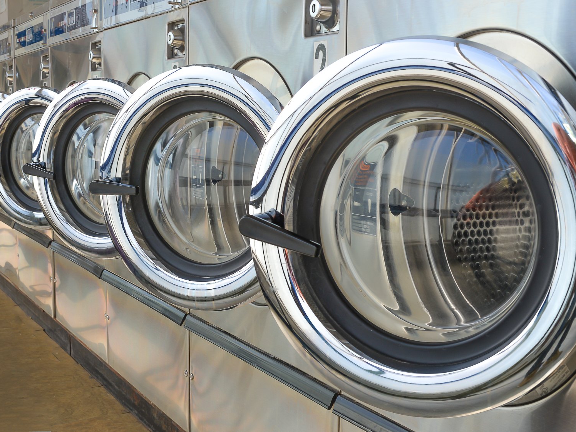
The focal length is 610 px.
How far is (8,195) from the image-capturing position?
7.74 feet

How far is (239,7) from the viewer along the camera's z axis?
53.5 inches

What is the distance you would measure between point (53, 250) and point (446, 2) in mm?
2123

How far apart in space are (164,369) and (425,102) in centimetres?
130

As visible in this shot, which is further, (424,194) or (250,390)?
(250,390)

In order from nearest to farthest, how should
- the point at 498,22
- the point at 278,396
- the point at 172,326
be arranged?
1. the point at 498,22
2. the point at 278,396
3. the point at 172,326

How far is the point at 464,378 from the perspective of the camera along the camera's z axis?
0.75 meters

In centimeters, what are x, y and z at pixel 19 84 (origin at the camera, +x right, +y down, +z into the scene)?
(-126, -62, 281)

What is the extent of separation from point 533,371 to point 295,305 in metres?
0.36

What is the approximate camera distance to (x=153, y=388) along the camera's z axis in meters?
1.88

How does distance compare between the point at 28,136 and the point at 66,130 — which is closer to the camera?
the point at 66,130

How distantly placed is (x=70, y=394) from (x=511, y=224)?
1845 millimetres

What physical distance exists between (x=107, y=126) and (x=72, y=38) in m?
0.51

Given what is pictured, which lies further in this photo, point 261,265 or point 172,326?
point 172,326

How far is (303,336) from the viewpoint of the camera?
93 centimetres

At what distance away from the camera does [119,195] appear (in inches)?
55.4

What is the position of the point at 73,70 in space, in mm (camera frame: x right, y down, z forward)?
(-776, -527, 2172)

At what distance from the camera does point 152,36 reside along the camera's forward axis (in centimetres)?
168

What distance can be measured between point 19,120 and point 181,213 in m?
1.31

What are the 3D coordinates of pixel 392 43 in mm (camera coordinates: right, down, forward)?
(140, -231, 816)

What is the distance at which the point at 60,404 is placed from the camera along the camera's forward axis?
2.08m

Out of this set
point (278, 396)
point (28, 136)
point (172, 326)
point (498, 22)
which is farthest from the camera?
point (28, 136)

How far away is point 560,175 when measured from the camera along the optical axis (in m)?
0.68
